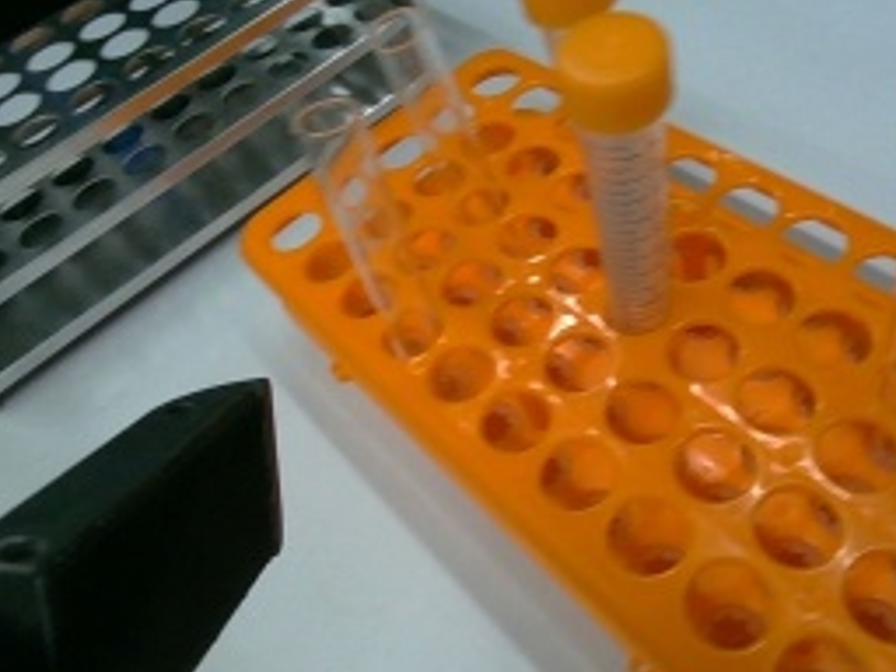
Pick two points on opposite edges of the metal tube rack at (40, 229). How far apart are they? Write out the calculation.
Real span: about 11.4 cm
Edge pixels: (35, 27), (200, 244)
Apparent span = sqrt((200 - 35)^2 + (244 - 27)^2) = 273 px
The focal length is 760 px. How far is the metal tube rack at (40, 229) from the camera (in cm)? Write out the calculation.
Distance = focal length * real span / apparent span = 760 * 11.4 / 273 = 31.7 cm
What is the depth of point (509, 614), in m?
0.21
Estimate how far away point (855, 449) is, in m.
0.17
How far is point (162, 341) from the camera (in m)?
0.30
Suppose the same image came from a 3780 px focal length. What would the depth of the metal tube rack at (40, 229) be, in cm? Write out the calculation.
Distance = focal length * real span / apparent span = 3780 * 11.4 / 273 = 157.8 cm
